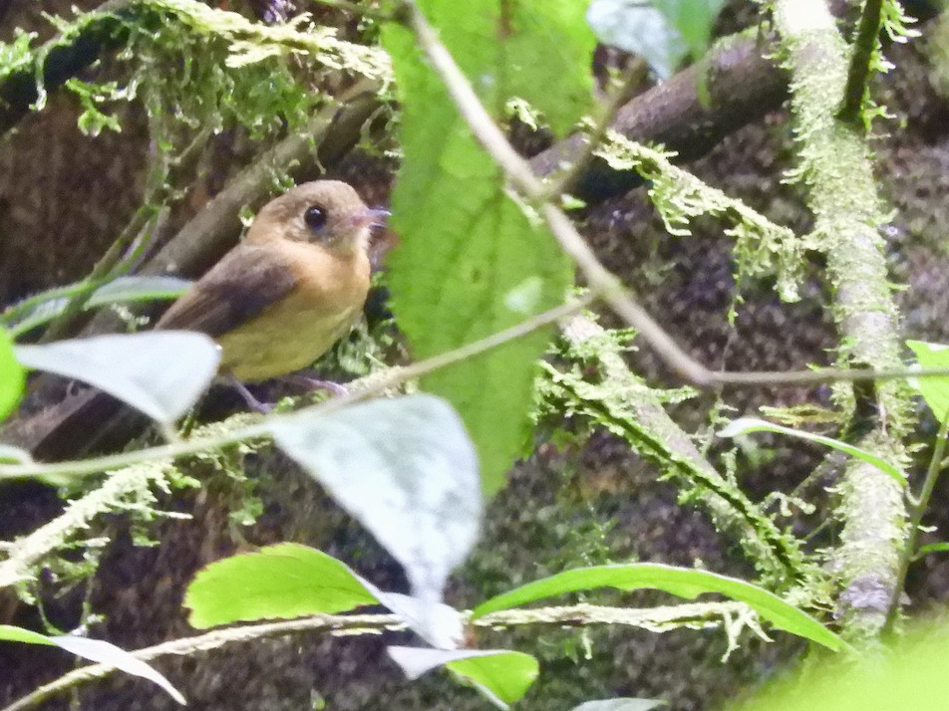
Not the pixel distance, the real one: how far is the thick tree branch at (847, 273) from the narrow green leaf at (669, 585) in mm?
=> 157 mm
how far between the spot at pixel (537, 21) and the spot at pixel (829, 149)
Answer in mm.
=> 212 mm
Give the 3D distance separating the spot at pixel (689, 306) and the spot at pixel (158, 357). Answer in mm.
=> 481 mm
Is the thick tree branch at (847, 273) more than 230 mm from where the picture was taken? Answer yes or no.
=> yes
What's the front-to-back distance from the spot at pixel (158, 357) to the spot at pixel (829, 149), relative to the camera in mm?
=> 234 mm
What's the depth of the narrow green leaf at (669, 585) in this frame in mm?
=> 387 mm
